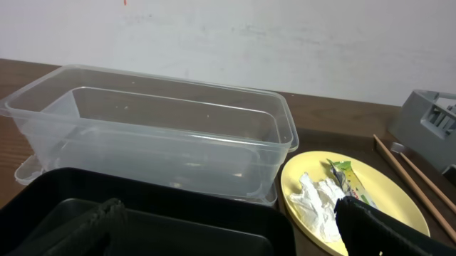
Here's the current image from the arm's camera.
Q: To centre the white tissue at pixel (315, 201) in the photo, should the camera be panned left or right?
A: Right
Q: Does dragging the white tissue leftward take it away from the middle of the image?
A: No
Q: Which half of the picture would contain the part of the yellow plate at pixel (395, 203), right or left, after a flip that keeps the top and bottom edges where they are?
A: Left
